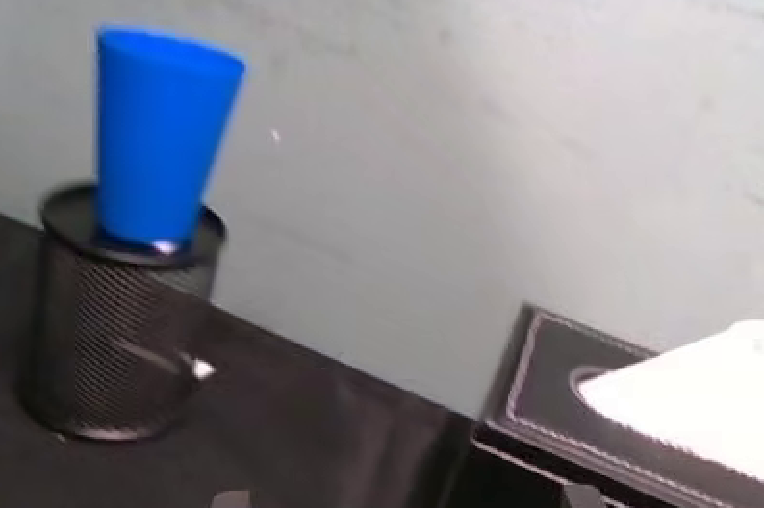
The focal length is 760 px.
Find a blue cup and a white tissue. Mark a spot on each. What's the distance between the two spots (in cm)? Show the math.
Blue cup: pixel (166, 89), depth ≈ 29.5 cm
White tissue: pixel (761, 397), depth ≈ 30.1 cm
Offset across the image ≈ 26.5 cm
Depth offset = 30.1 − 29.5 = 0.6 cm
Straight-line distance = √(offset across the image² + depth offset²) = √(26.5² + 0.6²) = 26.5 cm
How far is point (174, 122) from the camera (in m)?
0.303
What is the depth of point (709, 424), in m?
0.304
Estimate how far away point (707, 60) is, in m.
0.584
